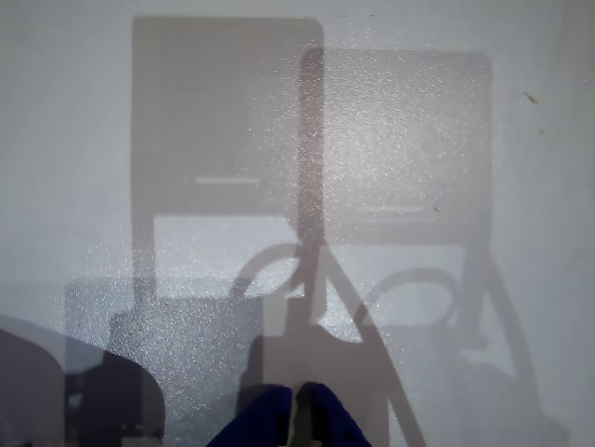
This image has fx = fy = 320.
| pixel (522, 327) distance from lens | 87 mm |
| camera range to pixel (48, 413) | 85 mm |
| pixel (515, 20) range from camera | 84 mm |
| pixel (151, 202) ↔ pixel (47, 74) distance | 41 mm |
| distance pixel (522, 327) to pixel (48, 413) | 129 mm |
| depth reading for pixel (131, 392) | 85 mm |
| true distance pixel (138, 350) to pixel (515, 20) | 131 mm |
